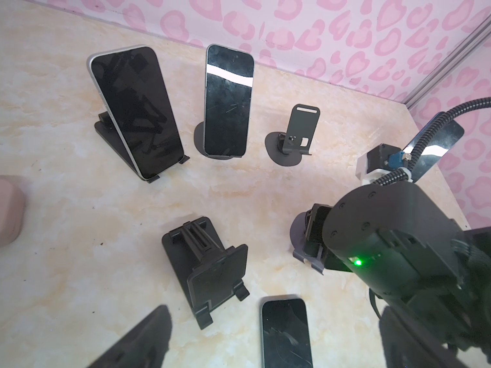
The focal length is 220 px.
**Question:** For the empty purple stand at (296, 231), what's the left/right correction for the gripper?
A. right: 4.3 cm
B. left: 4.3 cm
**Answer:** A

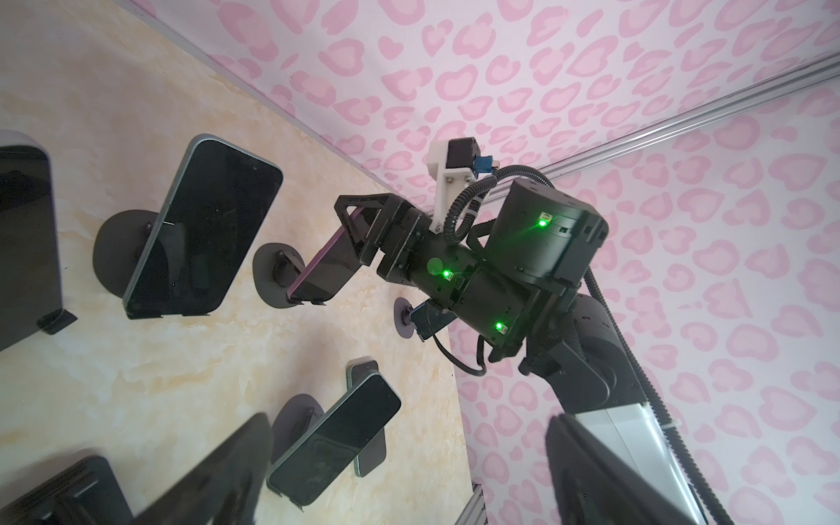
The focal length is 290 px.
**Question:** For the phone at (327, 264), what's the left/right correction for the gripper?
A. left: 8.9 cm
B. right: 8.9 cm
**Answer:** A

